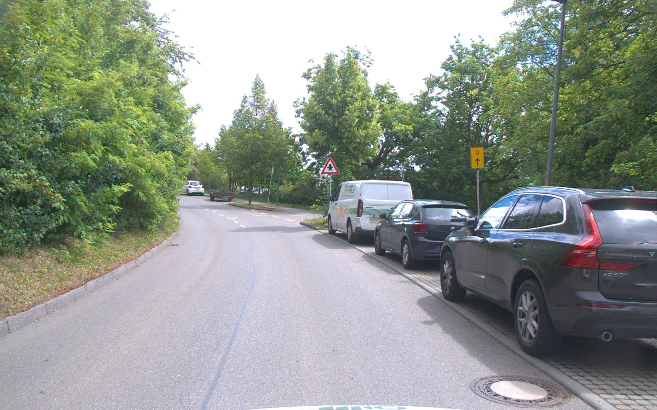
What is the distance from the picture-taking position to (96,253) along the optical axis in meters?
10.6

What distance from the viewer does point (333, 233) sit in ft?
68.0

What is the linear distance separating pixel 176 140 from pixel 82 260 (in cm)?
855

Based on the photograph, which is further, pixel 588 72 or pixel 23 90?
pixel 588 72

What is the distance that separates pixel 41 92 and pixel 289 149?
35.7 m

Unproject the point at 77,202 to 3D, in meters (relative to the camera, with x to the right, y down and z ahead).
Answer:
(-4.57, 0.01, 9.85)

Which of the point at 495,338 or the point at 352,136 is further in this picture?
the point at 352,136

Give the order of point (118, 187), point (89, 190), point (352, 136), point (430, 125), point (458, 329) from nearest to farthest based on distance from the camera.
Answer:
1. point (458, 329)
2. point (89, 190)
3. point (118, 187)
4. point (352, 136)
5. point (430, 125)

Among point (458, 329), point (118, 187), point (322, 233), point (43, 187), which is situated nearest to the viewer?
point (458, 329)

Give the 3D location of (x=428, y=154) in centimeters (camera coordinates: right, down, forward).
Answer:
(863, -409, 5025)

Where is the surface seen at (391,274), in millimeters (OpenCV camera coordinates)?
(1171, 1408, 11134)

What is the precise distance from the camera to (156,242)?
49.7ft

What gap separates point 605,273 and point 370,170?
128 ft

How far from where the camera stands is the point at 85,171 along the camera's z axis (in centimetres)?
1002

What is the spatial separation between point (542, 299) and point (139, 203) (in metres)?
11.8

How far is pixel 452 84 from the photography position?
40533 millimetres

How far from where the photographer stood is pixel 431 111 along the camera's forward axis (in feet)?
153

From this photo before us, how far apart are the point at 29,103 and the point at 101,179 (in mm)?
3872

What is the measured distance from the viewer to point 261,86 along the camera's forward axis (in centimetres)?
4308

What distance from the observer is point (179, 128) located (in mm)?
20462

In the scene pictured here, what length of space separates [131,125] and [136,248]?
3476 millimetres

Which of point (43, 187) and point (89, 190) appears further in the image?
point (89, 190)

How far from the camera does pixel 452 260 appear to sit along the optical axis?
8.49m
